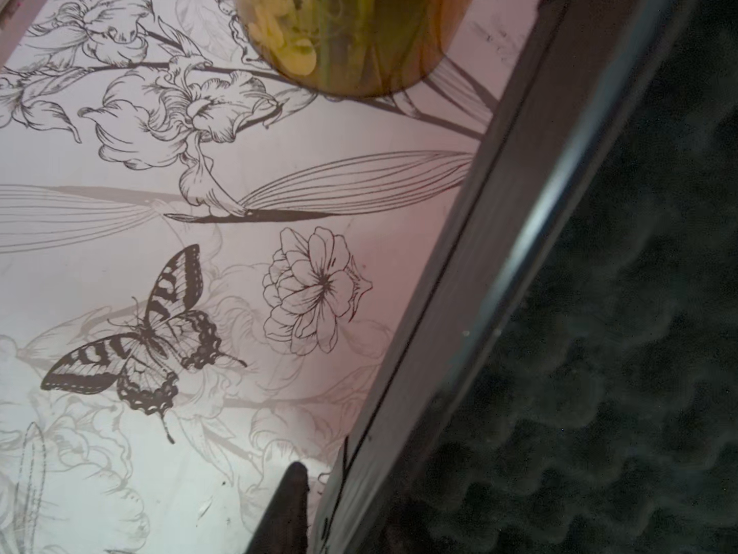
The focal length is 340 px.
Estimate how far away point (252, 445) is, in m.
0.162
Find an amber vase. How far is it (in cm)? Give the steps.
Location: (354, 41)
Edge pixels: (251, 41), (450, 41)
Span in the image = 450 - 251 = 199 px
Physical span ~ 11.6 cm
Depth = focal length * physical span / span in the image = 340 * 11.6 / 199 = 19.8 cm
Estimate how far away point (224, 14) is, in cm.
21.0
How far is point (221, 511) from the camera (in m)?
0.155
